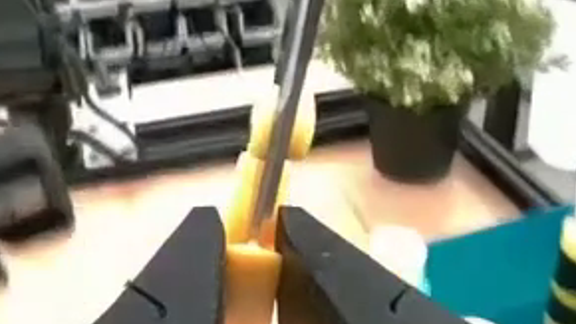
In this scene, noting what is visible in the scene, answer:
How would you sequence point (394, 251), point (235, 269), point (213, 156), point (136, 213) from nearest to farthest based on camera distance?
point (235, 269) < point (394, 251) < point (136, 213) < point (213, 156)

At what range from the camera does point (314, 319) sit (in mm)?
84

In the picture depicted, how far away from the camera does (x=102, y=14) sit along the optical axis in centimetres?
207.0

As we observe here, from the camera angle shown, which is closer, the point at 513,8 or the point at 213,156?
the point at 513,8

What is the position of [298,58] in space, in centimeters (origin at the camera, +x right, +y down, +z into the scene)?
(0.1, -1.4, 8.8)

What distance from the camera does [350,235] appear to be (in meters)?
0.503

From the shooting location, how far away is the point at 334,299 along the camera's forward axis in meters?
0.076

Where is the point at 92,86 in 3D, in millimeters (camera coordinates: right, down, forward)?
(-210, -81, 666)

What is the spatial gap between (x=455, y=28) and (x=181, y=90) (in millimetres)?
334

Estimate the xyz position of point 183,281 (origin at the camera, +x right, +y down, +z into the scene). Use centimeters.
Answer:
(-1.3, 1.4, 7.7)

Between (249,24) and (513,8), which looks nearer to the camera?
(513,8)

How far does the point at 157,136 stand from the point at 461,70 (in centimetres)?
28.7

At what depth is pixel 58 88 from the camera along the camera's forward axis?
524mm

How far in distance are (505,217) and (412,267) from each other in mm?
219

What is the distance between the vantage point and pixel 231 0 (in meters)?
2.152

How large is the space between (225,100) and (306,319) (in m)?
0.584

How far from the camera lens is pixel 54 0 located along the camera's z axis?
6.679 feet

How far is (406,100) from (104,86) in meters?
0.352

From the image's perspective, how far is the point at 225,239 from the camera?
0.094 metres

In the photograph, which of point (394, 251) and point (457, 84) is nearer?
point (394, 251)

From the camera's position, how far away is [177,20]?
2137 mm

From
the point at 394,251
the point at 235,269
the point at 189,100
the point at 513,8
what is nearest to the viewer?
the point at 235,269

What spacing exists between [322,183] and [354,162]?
4.6 cm
